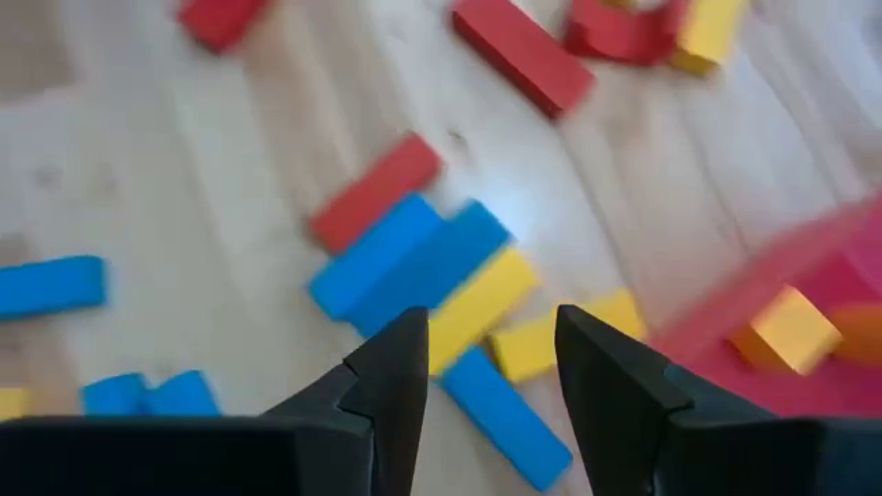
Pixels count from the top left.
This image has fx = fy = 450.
(1) moving the yellow block at pixel (491, 294) right: does that increase its distance from the gripper?
Options: No | Yes
Solution: Yes
(2) Is the blue block at pixel (478, 390) too far for the gripper's fingertips, given they can travel 0.2 m at most?
Options: Yes | No
Solution: No
(3) what side of the red block at pixel (510, 40) is the gripper on, horizontally speaking, in this image?
Options: right | left
Solution: left
(4) Picture the gripper moving 0.09 m forward the way it points: would its fingertips end up short of the yellow block at pixel (491, 294)?
Options: Yes | No
Solution: Yes
